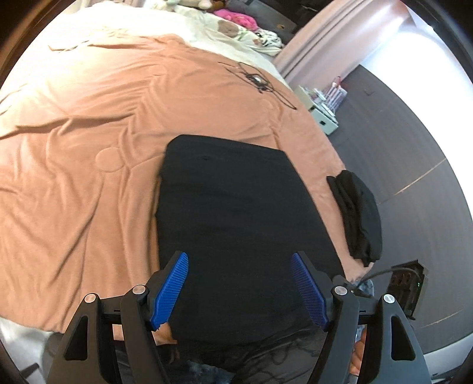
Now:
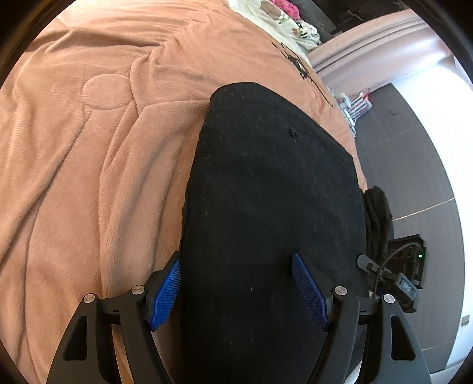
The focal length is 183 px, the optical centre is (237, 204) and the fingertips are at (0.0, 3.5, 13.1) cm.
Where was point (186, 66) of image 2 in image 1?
[152, 128]
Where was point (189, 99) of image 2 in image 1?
[156, 154]
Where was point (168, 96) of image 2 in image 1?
[143, 156]
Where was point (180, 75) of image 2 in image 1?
[149, 137]
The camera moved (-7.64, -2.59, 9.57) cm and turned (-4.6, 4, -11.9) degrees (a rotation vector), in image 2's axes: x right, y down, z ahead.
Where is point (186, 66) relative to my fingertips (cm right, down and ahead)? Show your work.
In image 1: (152, 128)
Lens distortion: too large to triangulate
Depth by eye ≈ 17.1 cm
Right of the camera ≈ -6.3 cm
Down from the camera ≈ -17.1 cm
Offset = (right, down, depth) - fingertips = (-6.3, -17.1, 17.1) - (0.0, 3.5, 13.1) = (-6.3, -20.6, 4.0) cm
Would closing now pinch that exact spot? no
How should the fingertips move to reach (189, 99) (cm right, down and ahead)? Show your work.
In image 1: (156, 154)
Lens distortion: too large to triangulate
Depth by eye ≈ 15.2 cm
Right of the camera ≈ -4.7 cm
Down from the camera ≈ -10.3 cm
Offset = (right, down, depth) - fingertips = (-4.7, -10.3, 15.2) - (0.0, 3.5, 13.1) = (-4.7, -13.8, 2.1) cm
Would closing now pinch that exact spot? no
